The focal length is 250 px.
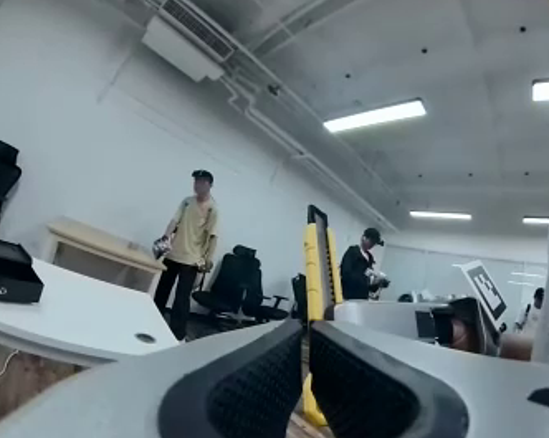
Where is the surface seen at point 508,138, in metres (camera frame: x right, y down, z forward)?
(3.238, -1.096, 2.499)

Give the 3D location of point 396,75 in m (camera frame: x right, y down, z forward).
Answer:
(1.399, -1.689, 2.437)

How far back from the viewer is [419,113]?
1899 millimetres

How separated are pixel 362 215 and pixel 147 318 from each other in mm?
5117

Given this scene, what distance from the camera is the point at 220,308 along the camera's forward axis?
2.719 m

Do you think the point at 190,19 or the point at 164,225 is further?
the point at 164,225

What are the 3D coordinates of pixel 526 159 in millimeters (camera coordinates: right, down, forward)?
(3839, -860, 2654)

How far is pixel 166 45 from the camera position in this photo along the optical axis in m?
2.184

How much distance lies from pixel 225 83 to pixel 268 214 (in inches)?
74.74

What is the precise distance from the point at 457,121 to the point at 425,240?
3.001 metres

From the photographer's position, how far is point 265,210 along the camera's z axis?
3.676 meters

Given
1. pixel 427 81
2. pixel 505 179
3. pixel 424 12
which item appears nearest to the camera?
pixel 424 12

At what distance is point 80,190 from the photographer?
7.354 ft

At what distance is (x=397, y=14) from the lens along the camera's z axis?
170.7 cm

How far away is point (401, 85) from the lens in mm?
2552

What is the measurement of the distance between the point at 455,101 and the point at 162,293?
13.203ft

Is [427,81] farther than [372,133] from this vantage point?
No

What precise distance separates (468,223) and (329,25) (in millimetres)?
4720

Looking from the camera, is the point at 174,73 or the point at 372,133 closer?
the point at 174,73

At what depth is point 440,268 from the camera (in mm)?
4475

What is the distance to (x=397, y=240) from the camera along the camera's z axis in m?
5.376

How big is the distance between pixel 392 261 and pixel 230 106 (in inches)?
183.05

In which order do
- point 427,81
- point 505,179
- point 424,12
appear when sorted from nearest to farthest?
point 424,12, point 427,81, point 505,179
